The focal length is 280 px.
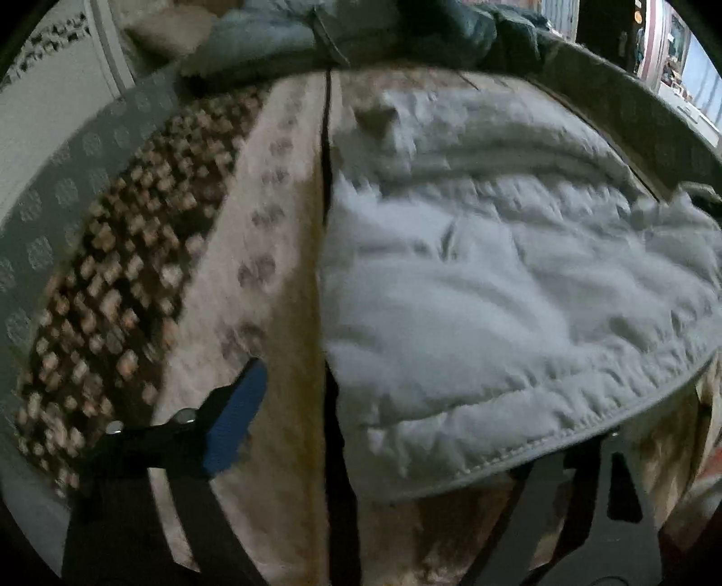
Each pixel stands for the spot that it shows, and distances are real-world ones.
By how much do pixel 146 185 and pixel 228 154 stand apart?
21.9cm

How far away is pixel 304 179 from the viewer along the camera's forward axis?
386 mm

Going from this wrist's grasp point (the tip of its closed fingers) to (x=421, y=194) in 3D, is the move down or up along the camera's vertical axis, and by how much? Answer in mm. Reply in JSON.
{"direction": "up", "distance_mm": 134}

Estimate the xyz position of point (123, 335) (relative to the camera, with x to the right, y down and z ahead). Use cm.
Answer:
(-29.7, 6.0, 24.9)

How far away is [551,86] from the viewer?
2.042 ft

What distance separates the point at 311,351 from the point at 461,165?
25.5cm

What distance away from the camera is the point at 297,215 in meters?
0.340

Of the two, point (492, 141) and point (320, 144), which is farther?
point (320, 144)

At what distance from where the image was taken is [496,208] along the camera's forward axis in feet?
0.808

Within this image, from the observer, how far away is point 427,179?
28.8cm

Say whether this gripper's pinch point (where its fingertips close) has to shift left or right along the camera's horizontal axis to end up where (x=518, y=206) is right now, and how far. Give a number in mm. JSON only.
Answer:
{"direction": "right", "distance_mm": 156}

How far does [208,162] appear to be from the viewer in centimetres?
46.1

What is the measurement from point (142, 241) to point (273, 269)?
27.9 centimetres

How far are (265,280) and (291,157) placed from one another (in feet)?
0.851

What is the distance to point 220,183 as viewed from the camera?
40.9cm

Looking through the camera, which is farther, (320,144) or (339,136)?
(320,144)

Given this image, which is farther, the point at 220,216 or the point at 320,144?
the point at 320,144

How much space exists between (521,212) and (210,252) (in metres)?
0.358

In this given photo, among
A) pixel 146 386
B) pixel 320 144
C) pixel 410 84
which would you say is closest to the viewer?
pixel 146 386

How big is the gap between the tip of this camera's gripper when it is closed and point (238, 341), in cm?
15.6

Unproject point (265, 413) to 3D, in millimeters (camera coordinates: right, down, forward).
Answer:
(-80, 106, 207)

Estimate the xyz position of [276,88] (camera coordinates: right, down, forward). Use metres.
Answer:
(-0.267, -0.630, 0.684)

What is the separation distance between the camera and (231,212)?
35.7cm

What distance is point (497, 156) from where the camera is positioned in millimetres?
279

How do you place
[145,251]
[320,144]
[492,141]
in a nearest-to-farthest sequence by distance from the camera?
[492,141]
[145,251]
[320,144]

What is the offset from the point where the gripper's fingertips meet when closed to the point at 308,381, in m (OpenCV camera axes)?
(-0.044, 0.044, 0.092)

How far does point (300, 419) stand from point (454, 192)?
10.35 inches
